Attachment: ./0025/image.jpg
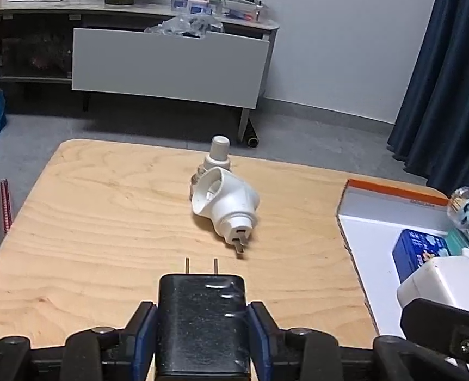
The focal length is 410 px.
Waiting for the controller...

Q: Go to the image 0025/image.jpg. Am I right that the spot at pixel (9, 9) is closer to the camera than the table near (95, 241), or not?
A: no
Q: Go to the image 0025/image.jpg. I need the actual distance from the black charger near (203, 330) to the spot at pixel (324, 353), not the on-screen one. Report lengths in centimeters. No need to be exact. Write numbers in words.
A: six centimetres
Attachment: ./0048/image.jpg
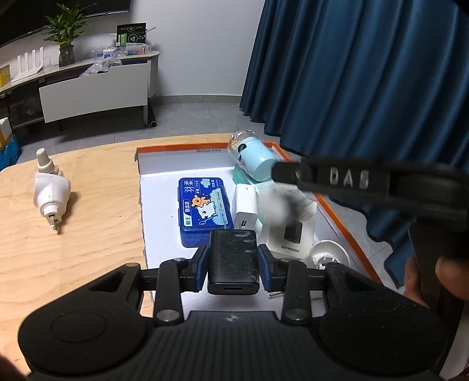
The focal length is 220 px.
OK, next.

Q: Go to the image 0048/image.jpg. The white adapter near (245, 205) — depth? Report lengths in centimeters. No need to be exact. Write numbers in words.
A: twenty-five centimetres
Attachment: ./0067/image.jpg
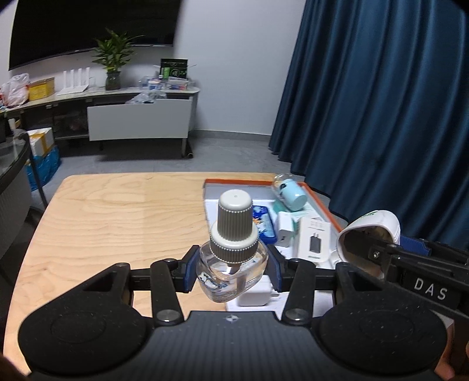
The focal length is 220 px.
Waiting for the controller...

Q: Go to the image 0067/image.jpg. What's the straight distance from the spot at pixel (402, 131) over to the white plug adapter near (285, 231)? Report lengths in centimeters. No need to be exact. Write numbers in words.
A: eighty-two centimetres
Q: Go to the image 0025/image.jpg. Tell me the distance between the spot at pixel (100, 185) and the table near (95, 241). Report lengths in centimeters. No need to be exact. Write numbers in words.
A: ten centimetres
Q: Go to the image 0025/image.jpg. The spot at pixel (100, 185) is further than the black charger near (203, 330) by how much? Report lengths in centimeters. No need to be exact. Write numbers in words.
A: thirty centimetres
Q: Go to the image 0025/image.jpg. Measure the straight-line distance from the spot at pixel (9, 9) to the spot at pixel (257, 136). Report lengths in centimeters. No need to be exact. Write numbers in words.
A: one hundred three centimetres
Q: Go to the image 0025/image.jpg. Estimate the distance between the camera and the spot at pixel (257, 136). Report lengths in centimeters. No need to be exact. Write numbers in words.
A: one hundred fifty-eight centimetres
